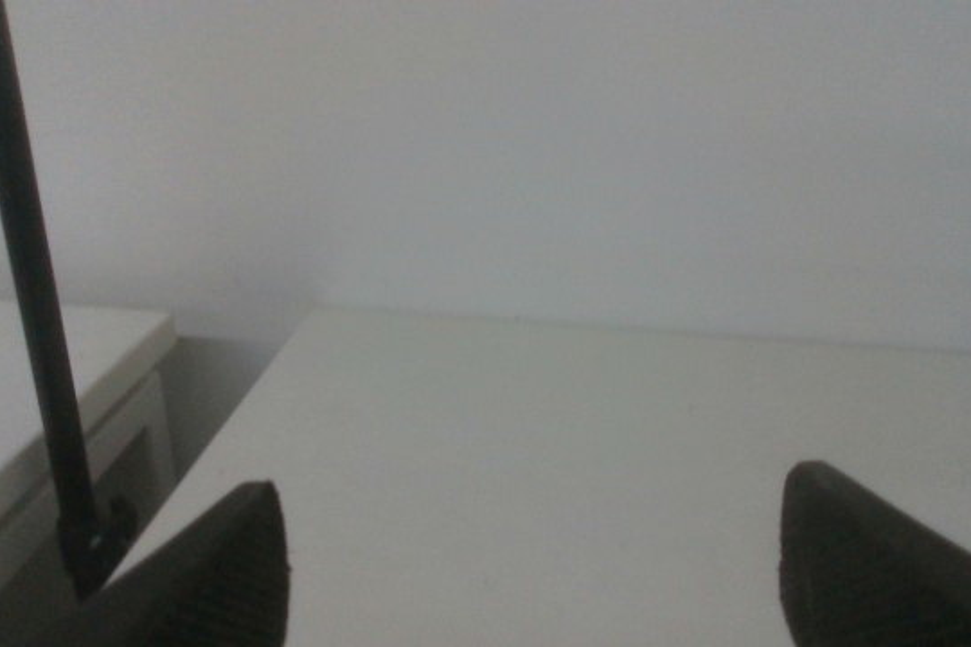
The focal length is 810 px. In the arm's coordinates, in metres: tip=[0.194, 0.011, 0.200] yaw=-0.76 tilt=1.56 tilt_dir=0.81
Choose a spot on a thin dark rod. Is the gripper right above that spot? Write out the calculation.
Thin dark rod: at (29, 308)
Where the gripper would land: below the picture
Gap right in the picture ≈ -0.236 m
Gap up in the picture ≈ 0.280 m
Picture right, in the arm's axes = (cos(yaw), sin(yaw)) = (cos(-0.76), sin(-0.76)) = (0.725, -0.689)
Picture up, in the arm's axes = (-sin(yaw), cos(yaw)) = (0.689, 0.725)
Move = gap right * picture right + gap up * picture up = -0.236 * (0.725, -0.689) + 0.280 * (0.689, 0.725) = (0.022, 0.366) m
Target = tip + move = (0.194, 0.011) + (0.022, 0.366) = (0.216, 0.377) m
Distance to move = sqrt(0.022^2 + 0.366^2) = 0.367 m
Lined up (within 0.02 m)? 0.367 >= 0.02, so no
